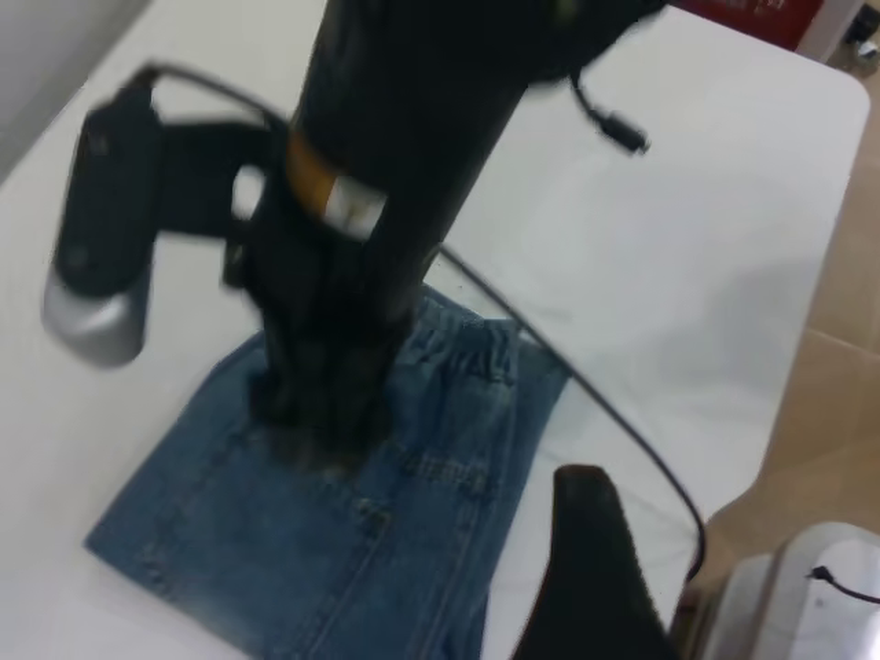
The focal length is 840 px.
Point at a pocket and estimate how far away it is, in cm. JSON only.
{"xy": [222, 556], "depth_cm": 52.9}
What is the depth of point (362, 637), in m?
0.513
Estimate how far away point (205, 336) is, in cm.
63.9
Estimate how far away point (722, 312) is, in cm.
66.3
